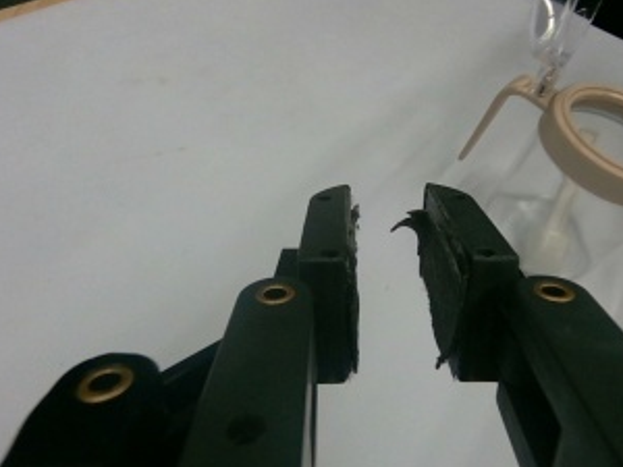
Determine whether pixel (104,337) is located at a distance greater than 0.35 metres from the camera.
No.

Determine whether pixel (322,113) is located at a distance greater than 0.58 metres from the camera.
No.

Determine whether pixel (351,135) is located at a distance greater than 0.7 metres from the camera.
No.

